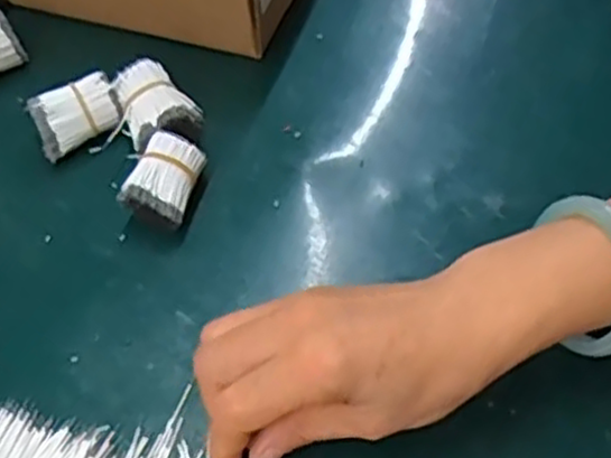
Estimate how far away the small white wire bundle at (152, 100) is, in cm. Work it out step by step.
Opposite edges: (120, 70), (142, 151)
True span ≈ 5.0 cm
Span in the image = sqrt((142 - 120)^2 + (151 - 70)^2) = 84 px
Focal length ≈ 800 px
Distance from the camera = focal length * true span / span in the image = 800 * 5.0 / 84 = 47.6 cm
